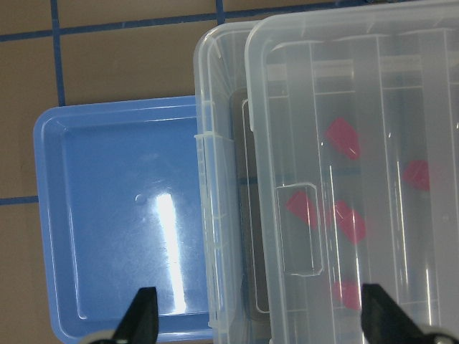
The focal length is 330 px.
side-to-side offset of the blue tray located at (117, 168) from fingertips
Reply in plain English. 7.0in left, roughly.
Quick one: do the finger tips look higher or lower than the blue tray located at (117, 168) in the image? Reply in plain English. The finger tips are lower in the image.
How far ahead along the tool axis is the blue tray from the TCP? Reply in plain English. Estimated 12.8in.
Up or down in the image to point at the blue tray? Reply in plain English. Direction: up.
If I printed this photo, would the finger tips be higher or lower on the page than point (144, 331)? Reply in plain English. The finger tips are higher in the photo.
